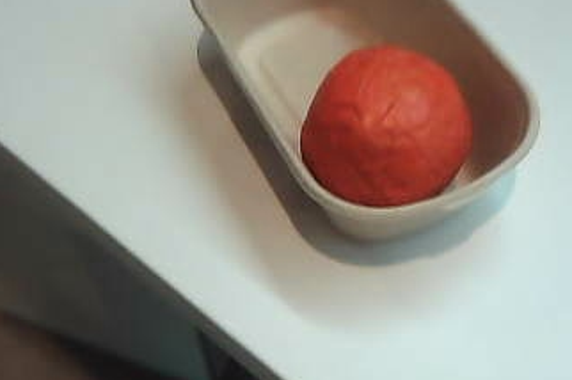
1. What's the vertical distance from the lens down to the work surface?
about 32.6 cm
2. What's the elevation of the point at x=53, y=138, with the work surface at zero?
about 0.0 cm
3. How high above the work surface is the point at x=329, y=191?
about 3.6 cm
